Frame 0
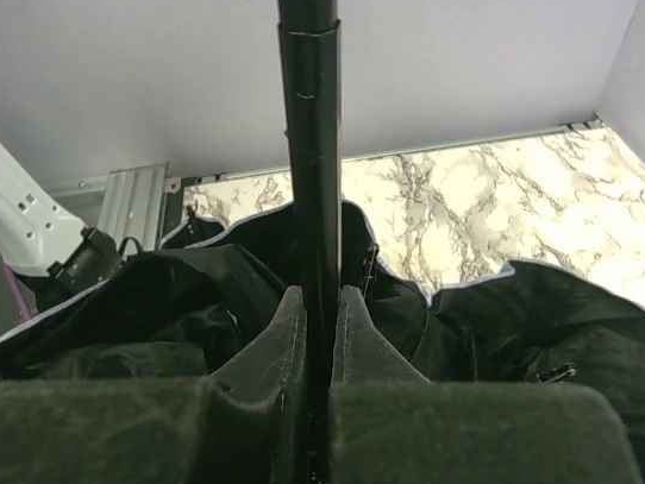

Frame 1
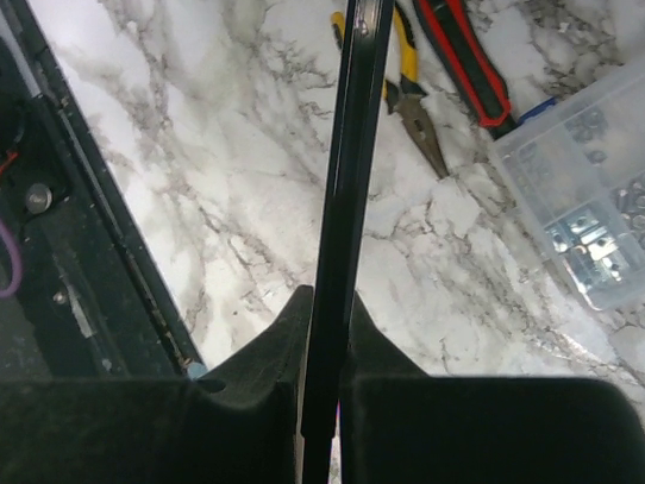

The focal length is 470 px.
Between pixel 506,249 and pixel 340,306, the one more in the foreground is pixel 340,306.
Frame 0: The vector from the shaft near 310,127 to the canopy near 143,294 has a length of 159 millimeters.
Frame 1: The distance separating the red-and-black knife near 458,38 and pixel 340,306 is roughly 317 millimeters.
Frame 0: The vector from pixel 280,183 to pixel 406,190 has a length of 194 millimeters.
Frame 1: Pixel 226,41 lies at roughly 426 millimeters from the camera.
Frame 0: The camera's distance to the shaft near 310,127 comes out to 75 millimeters.
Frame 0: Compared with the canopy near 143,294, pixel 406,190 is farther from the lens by 483 millimeters.
